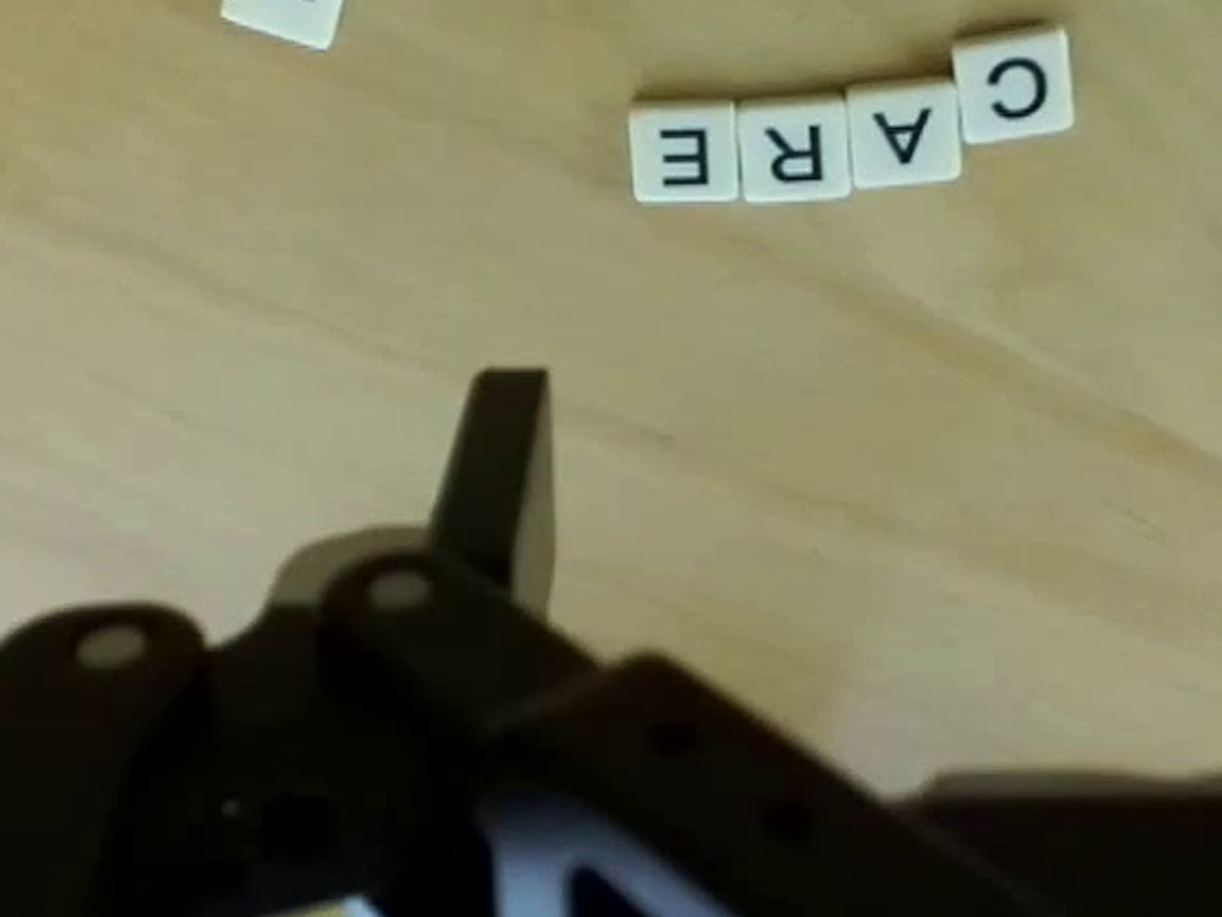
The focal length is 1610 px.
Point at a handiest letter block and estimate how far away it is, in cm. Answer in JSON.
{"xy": [683, 132], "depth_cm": 27.7}
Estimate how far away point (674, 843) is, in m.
0.083
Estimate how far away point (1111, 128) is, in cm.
27.8
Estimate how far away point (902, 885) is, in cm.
7.8
